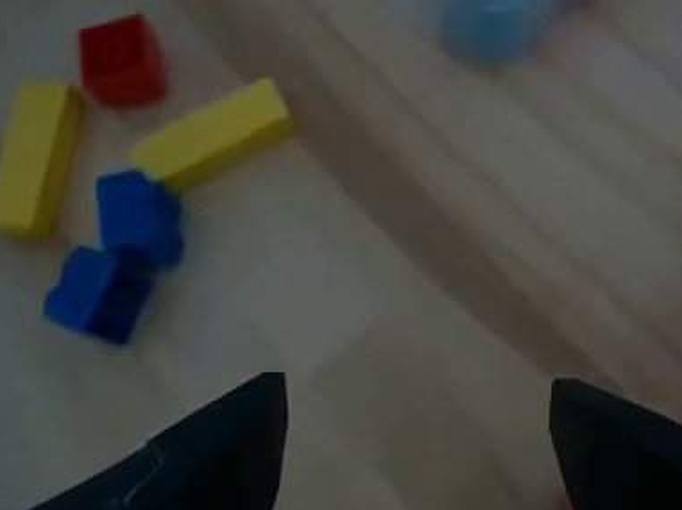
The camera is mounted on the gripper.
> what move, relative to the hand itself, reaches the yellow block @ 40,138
16.2 centimetres left, then 3.0 centimetres up, then 17.6 centimetres forward
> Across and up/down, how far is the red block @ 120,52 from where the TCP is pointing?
12.5 centimetres left, then 6.7 centimetres up
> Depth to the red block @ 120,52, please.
26.3 centimetres
